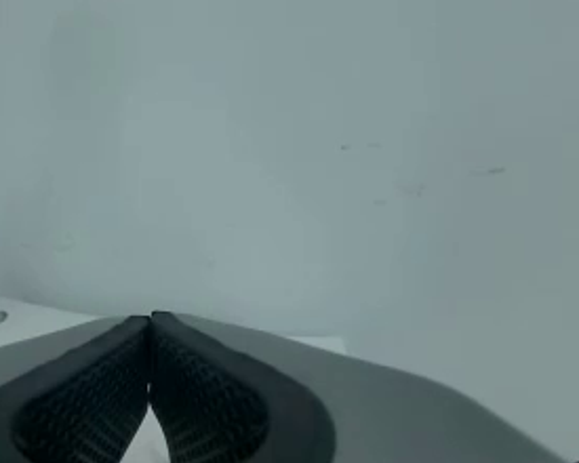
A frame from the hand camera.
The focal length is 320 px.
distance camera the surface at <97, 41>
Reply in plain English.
In camera coordinates, the surface at <97, 41> has a depth of 19.5 in.
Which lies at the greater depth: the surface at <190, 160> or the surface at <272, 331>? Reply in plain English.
Of the surface at <190, 160> and the surface at <272, 331>, the camera is farther from the surface at <272, 331>.
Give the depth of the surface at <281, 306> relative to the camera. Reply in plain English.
The distance between the lens and the surface at <281, 306> is 26.2 in.
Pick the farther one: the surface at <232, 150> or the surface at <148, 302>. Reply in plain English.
Measured from the camera, the farther of the surface at <232, 150> and the surface at <148, 302> is the surface at <148, 302>.
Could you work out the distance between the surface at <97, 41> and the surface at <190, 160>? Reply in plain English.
A straight line from the surface at <97, 41> to the surface at <190, 160> would be 13.2 in long.
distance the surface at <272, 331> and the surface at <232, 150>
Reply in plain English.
distance from the surface at <272, 331> to the surface at <232, 150> is roughly 14.7 in
